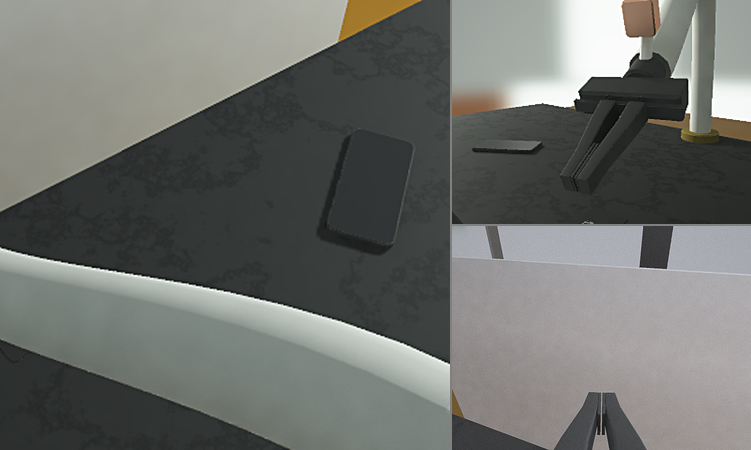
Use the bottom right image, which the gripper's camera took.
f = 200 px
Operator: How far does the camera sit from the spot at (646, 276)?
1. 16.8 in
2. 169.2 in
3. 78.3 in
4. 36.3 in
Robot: 1
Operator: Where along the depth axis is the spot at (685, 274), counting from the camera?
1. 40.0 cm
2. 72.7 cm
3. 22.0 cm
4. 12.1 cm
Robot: 1
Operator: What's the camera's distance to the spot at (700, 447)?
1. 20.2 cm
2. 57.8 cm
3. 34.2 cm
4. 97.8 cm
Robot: 2
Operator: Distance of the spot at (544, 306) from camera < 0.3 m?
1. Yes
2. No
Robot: 2
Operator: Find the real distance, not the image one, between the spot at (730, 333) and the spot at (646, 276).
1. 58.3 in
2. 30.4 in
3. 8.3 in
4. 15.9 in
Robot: 3
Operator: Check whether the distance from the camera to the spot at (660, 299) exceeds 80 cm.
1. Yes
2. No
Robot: 2
